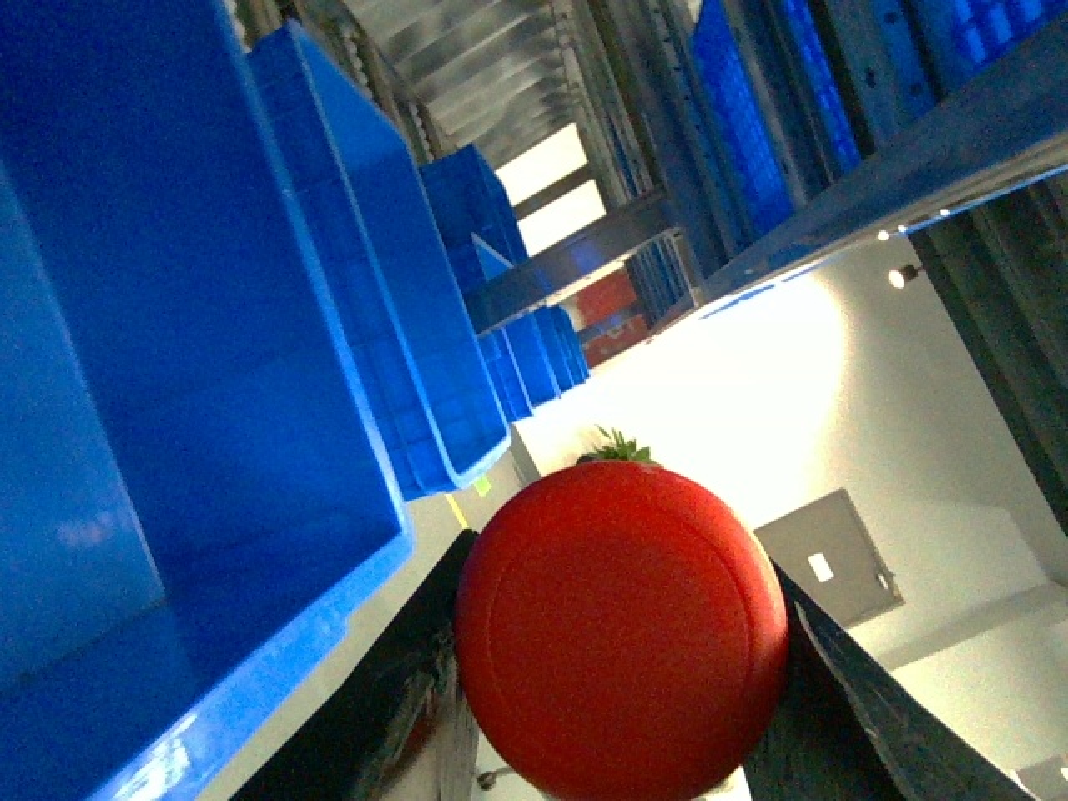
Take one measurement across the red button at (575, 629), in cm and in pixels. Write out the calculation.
Real size ≈ 3.7 cm
Edges: (456, 629), (786, 629)
Apparent size = 786 − 456 = 330 px
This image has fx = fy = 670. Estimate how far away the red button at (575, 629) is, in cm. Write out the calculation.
Distance from the camera = focal length × real size ÷ apparent size = 670 × 3.7 ÷ 330 = 7.5 cm
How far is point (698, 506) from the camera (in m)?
0.076
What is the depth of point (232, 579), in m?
0.411
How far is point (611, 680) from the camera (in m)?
0.073
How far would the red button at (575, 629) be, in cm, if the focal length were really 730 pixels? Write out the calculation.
Distance from the camera = focal length × real size ÷ apparent size = 730 × 3.7 ÷ 330 = 8.2 cm
